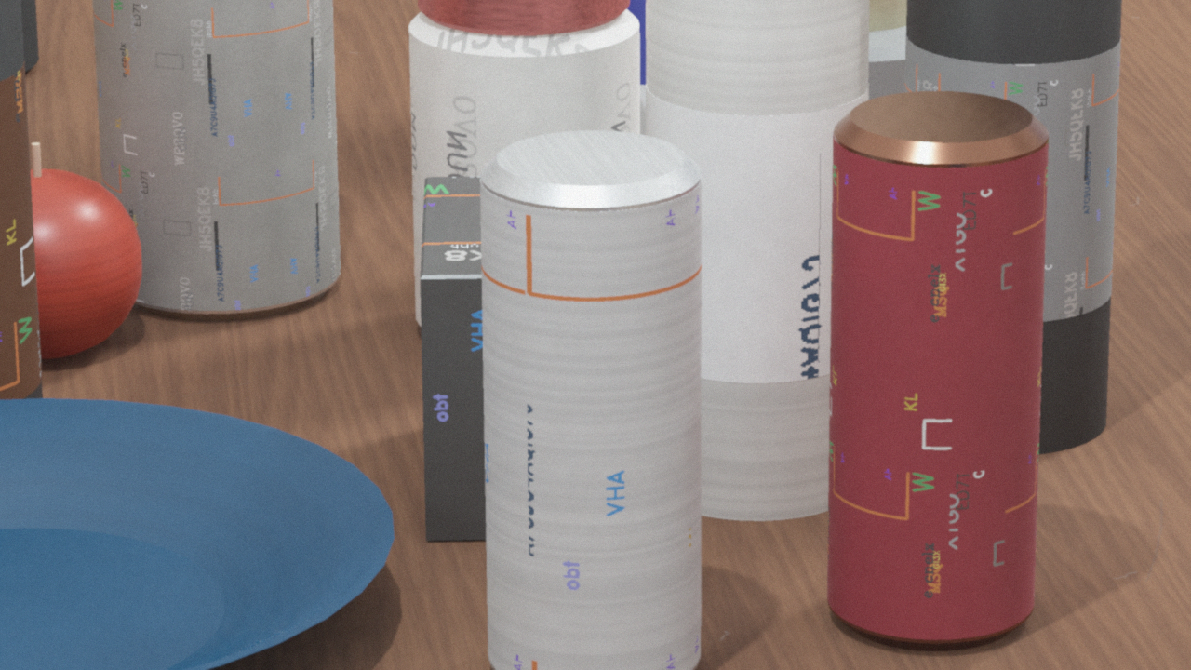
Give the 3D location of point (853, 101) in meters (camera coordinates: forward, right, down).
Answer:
(1.099, 0.069, -0.062)

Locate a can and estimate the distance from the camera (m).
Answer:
(935, 368), 1.012 m

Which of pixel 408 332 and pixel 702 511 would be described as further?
pixel 408 332

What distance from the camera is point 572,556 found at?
0.994 meters

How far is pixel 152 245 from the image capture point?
1.275 m

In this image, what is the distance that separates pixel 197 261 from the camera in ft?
4.171

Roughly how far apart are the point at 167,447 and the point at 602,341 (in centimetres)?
19.6

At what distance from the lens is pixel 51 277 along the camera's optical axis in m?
1.220

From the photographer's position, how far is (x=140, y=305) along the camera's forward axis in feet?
4.218

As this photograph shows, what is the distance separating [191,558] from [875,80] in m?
0.433

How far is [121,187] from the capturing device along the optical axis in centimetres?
127.7

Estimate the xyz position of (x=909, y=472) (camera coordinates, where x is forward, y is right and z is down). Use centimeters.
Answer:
(102.3, 7.8, 3.4)

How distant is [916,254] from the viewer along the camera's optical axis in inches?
39.50

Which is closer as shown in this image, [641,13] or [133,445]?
[133,445]

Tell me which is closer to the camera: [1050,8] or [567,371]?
[567,371]

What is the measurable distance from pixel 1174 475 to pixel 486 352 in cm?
24.8

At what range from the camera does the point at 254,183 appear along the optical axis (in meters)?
1.265

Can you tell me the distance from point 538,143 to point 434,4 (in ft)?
0.745
